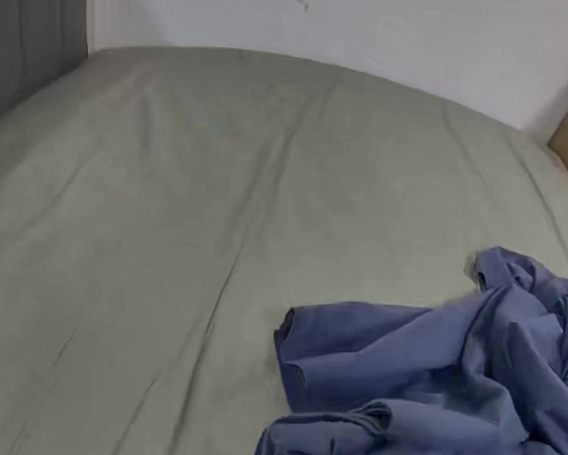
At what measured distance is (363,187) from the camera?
455 mm

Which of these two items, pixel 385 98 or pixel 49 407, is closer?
pixel 49 407

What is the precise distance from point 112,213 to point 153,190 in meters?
0.06

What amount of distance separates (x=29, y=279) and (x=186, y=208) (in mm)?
175

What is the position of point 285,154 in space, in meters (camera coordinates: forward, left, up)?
(0.485, 0.000, 0.102)

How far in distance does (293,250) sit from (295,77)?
0.58 meters

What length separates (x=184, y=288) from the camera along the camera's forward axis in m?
0.29

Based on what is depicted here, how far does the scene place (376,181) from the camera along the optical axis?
47.3cm

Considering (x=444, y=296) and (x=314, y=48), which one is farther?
(x=314, y=48)

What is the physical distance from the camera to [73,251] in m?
0.30

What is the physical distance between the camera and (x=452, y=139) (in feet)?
2.27

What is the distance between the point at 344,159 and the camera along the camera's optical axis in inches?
19.80

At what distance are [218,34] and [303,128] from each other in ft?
1.90

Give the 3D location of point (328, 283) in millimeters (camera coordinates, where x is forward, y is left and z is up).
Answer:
(317, -41, -51)

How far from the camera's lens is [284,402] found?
224 millimetres

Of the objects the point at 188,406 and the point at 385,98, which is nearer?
the point at 188,406

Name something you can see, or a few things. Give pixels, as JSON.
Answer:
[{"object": "shirt", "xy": [486, 389]}]

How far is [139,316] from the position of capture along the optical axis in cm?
26.2
